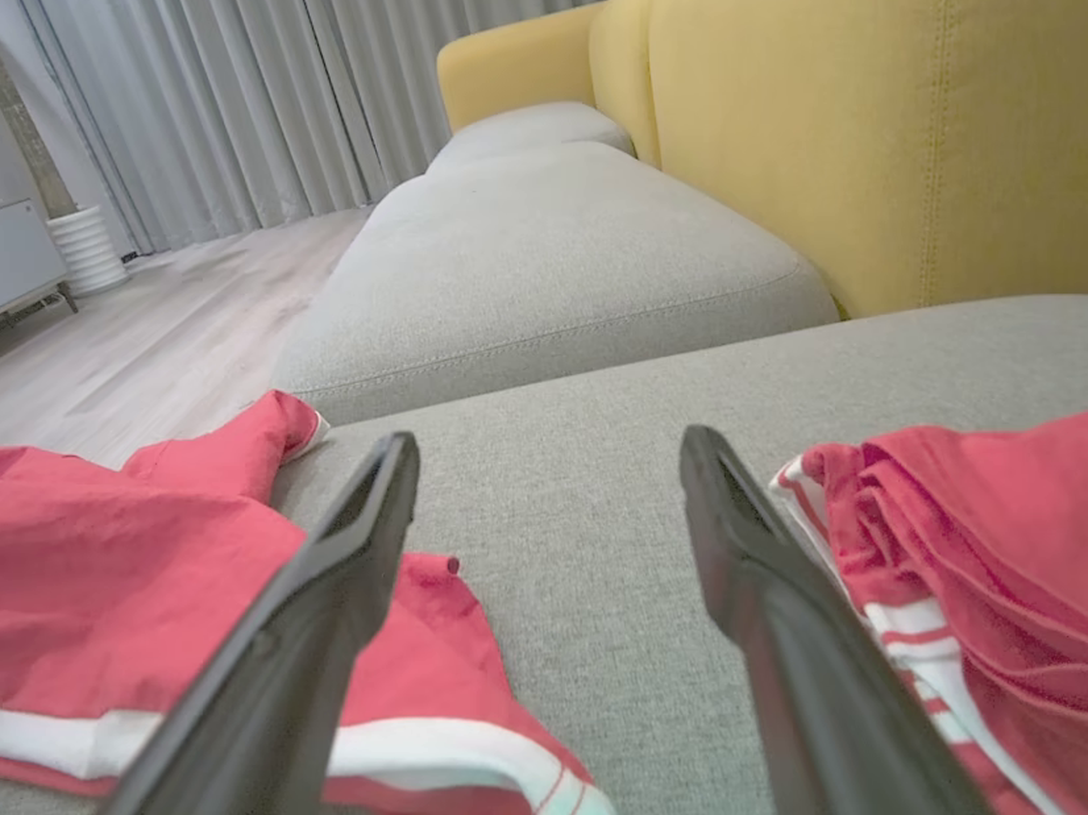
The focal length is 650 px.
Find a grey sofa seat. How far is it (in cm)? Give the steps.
Position in the image: (543, 265)
Opposite edges: (308, 313), (749, 222)
Size in the image = √((749 - 308)² + (313 - 222)²) = 450 px
Real size ≈ 48.8 cm
Depth = focal length × real size / size in the image = 650 × 48.8 / 450 = 70.5 cm
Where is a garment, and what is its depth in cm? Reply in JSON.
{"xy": [45, 585], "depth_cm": 23.3}
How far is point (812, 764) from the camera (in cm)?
6.0
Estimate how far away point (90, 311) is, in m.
2.693
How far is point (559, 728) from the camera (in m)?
0.182
